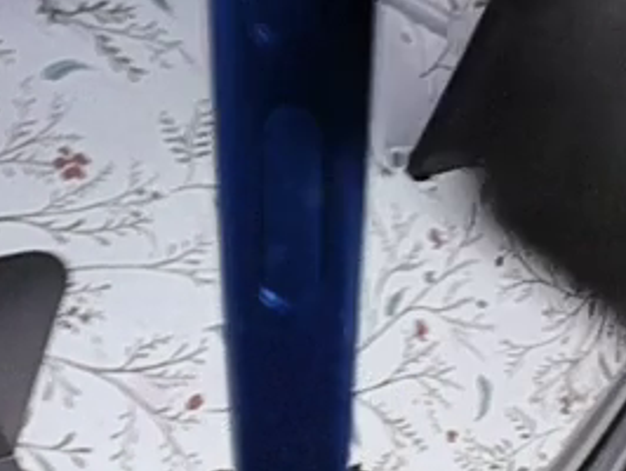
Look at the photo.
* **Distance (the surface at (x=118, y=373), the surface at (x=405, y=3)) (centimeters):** 31.0
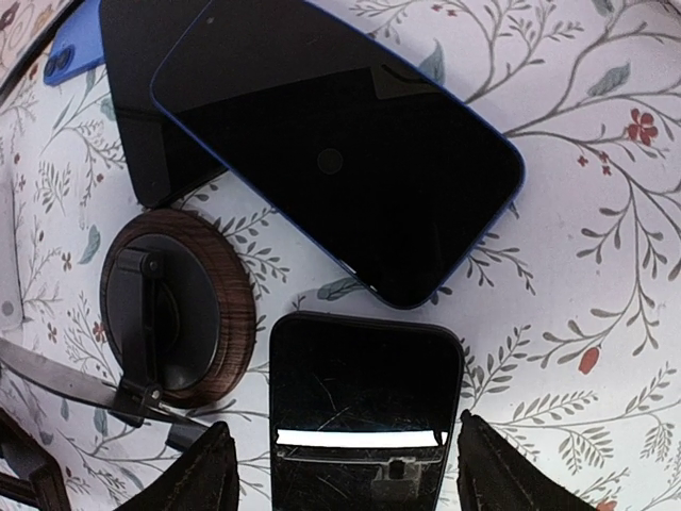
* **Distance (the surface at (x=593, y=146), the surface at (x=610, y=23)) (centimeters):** 6.2
